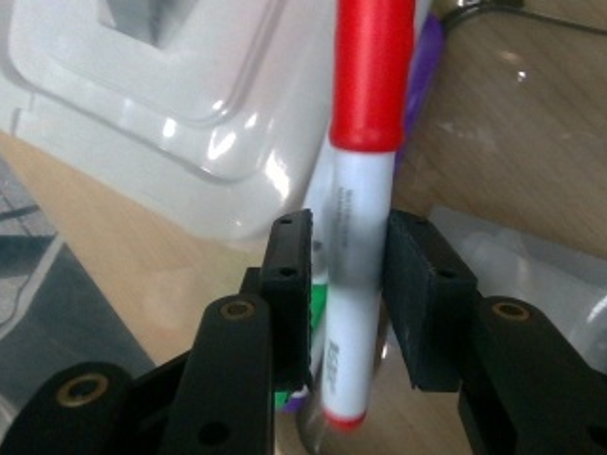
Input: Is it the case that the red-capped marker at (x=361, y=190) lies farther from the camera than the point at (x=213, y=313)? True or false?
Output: true
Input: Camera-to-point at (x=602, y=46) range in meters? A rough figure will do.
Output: 0.11 m
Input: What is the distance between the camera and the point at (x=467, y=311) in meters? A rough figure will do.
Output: 0.07 m
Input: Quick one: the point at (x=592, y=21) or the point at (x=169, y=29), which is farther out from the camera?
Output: the point at (x=169, y=29)
